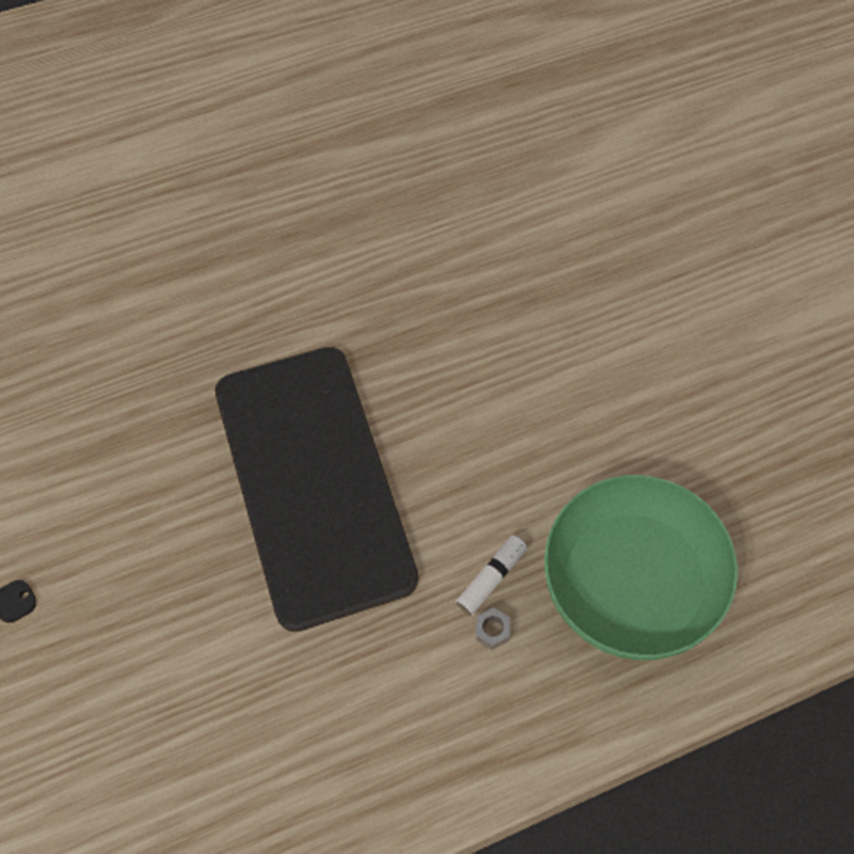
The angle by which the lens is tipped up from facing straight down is 27°.
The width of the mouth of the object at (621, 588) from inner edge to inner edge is 8.9 centimetres.
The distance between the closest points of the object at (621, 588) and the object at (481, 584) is 1.2 centimetres.
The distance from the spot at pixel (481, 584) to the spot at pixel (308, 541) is 8.8 centimetres.
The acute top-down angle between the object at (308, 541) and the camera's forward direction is 14°.
